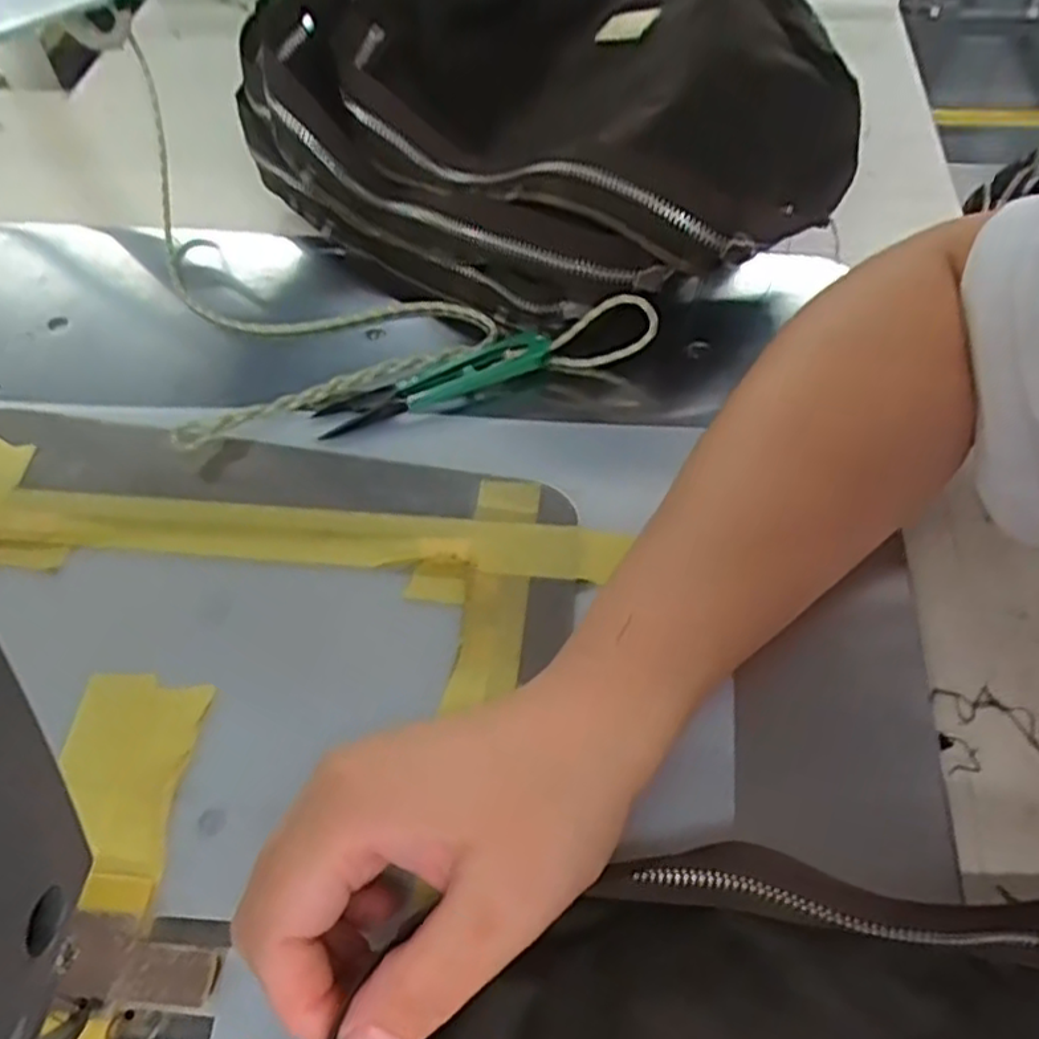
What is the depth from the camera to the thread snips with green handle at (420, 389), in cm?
35.2
